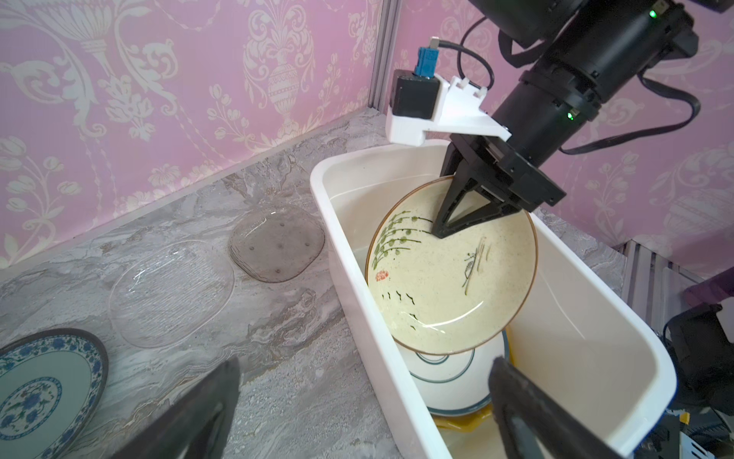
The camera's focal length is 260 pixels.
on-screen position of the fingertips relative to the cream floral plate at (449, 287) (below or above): below
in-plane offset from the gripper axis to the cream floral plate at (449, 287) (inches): right: 3.7 and down: 3.7
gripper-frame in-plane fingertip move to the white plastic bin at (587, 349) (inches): right: 9.0 and down: 5.4
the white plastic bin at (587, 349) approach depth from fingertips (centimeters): 11.8
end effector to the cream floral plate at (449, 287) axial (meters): 0.159
